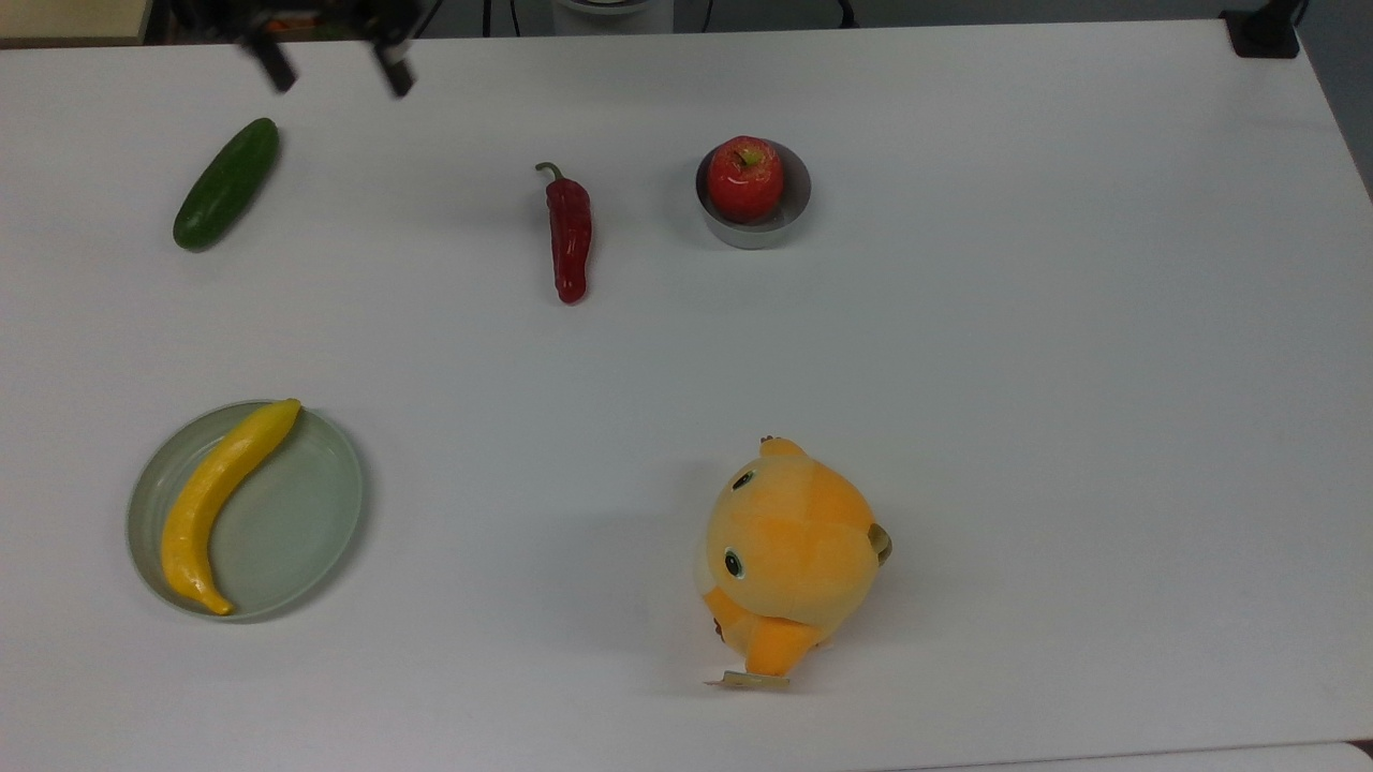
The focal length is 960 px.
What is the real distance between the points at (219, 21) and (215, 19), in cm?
0.3
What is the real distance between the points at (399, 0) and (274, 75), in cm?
11.8
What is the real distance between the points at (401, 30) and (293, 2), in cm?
7.0
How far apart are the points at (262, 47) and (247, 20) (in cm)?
2.8
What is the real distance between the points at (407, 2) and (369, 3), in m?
0.027
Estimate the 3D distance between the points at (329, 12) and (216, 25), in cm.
9.6
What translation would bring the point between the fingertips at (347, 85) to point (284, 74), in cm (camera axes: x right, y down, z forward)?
-4.3, -0.8, 0.4
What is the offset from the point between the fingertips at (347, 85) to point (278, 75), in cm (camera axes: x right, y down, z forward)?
-4.5, -0.6, -0.2
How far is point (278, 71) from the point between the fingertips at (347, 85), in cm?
4.6
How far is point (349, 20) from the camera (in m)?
0.576
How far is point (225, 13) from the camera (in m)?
0.614
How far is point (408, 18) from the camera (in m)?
0.577
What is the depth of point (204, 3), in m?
0.599
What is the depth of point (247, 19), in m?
0.593
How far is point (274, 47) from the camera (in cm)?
63.2
